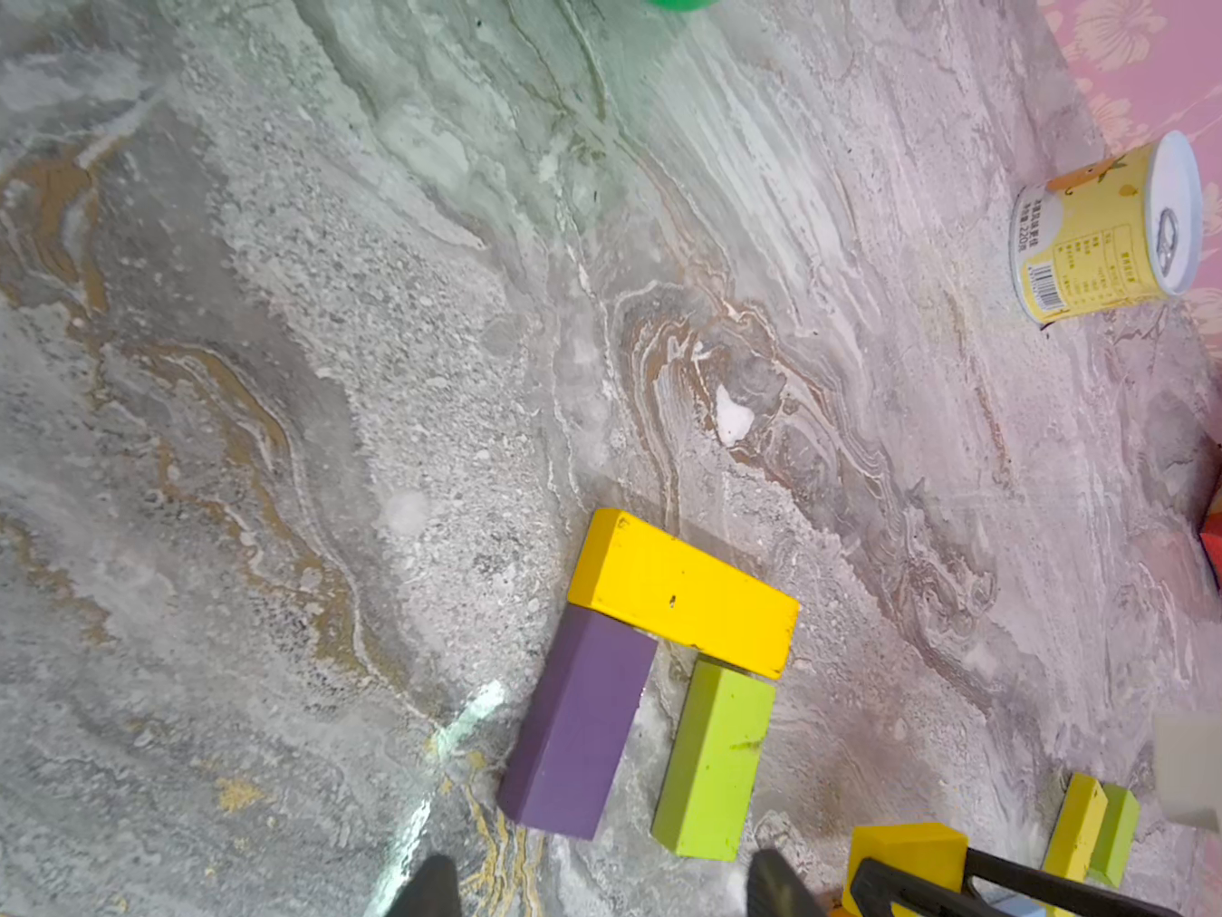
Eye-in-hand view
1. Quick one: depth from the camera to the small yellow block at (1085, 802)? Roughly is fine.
about 40 centimeters
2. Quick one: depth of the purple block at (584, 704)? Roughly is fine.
about 18 centimeters
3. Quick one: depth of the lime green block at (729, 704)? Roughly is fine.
about 21 centimeters
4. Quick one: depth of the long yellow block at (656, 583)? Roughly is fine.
about 19 centimeters
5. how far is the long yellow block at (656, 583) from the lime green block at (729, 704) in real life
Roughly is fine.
about 5 centimeters
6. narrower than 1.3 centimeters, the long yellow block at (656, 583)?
no
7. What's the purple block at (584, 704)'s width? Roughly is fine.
about 3 centimeters
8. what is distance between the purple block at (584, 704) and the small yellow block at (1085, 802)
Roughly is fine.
about 40 centimeters
